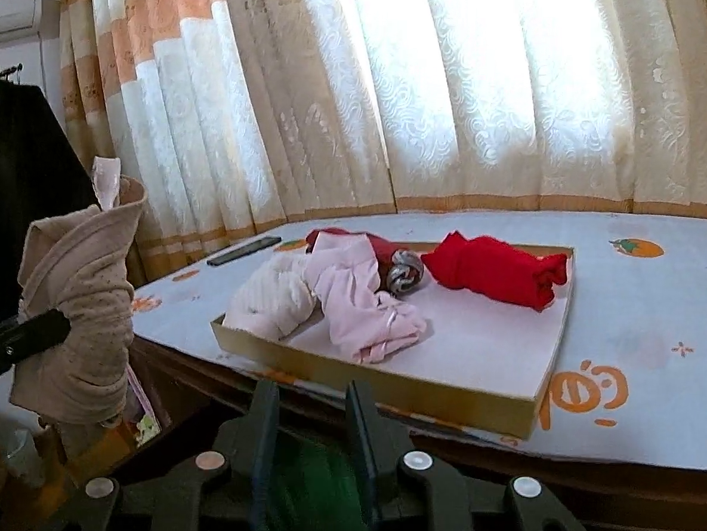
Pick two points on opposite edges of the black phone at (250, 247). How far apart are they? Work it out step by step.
Physical size: about 16.7 cm
Edges: (207, 264), (279, 237)
Size in the image = sqrt((279 - 207)^2 + (264 - 237)^2) = 77 px
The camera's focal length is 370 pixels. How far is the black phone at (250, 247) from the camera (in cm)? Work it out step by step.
Depth = focal length * physical size / size in the image = 370 * 16.7 / 77 = 80.2 cm
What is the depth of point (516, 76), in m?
0.479
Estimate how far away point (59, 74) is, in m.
1.285
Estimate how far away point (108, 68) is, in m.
1.172
